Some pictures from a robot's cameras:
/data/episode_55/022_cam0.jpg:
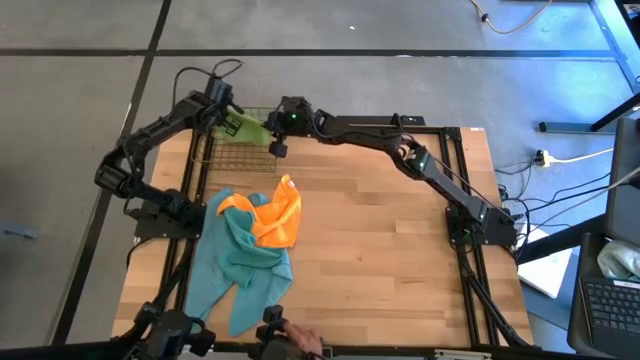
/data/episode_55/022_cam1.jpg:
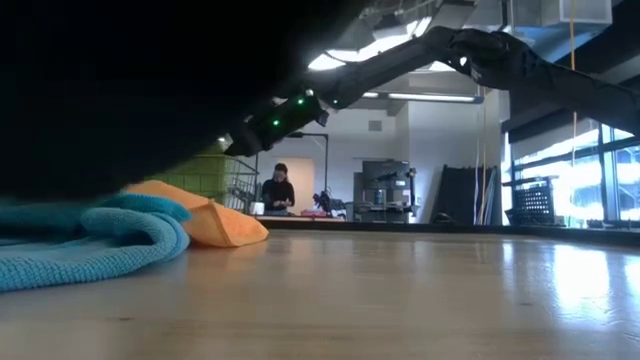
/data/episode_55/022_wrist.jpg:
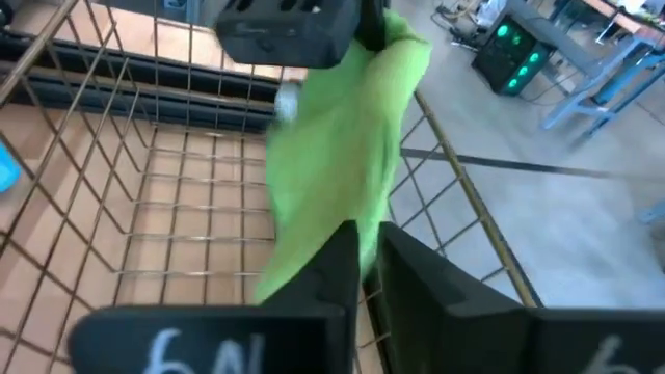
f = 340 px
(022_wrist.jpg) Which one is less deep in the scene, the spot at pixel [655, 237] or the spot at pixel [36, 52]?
the spot at pixel [36, 52]
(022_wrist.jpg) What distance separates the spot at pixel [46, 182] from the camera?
~24 cm
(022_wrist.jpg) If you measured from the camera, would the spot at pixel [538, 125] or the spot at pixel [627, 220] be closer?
the spot at pixel [627, 220]
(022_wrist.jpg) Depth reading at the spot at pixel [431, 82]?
~231 cm
